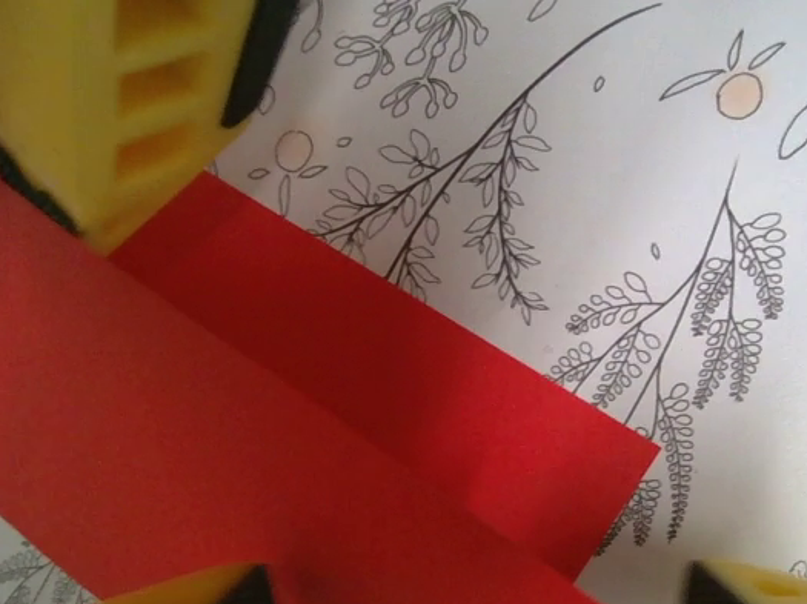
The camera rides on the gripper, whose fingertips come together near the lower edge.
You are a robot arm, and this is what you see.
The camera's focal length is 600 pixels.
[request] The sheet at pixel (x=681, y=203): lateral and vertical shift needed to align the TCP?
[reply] 38 mm right, 51 mm up
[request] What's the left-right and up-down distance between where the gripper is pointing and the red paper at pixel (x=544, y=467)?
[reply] 13 mm right, 4 mm up
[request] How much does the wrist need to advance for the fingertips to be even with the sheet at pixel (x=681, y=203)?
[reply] 44 mm
